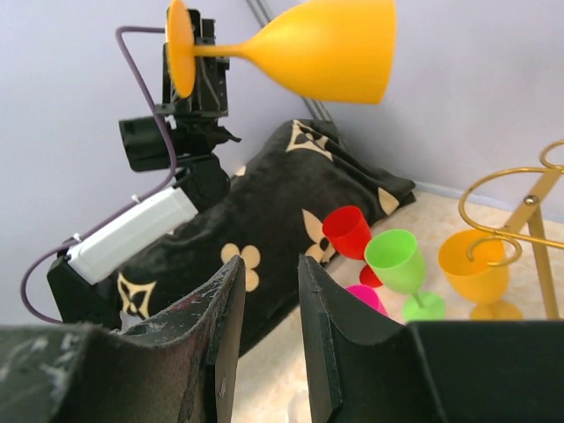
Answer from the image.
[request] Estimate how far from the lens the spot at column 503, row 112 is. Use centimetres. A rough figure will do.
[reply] 56 cm
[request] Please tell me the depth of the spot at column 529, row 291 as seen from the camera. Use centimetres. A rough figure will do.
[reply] 54 cm
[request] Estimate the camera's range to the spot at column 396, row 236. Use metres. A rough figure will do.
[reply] 0.57 m
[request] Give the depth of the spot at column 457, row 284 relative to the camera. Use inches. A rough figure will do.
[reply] 18 in
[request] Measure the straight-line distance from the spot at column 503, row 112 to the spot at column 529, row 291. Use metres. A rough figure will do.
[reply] 0.29 m
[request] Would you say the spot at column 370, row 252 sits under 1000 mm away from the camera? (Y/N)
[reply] Y
